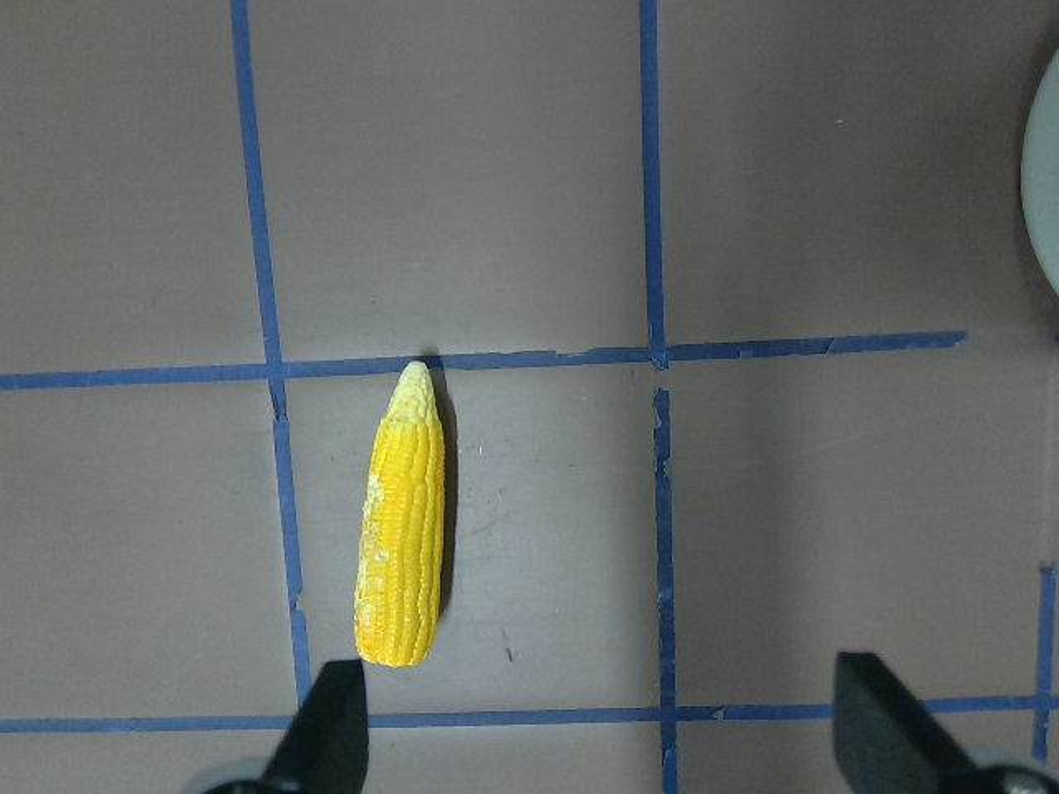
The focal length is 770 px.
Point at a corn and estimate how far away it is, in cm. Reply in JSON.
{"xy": [399, 569], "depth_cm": 44.6}
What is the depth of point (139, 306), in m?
0.48
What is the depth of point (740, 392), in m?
0.47
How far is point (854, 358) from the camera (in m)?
0.46
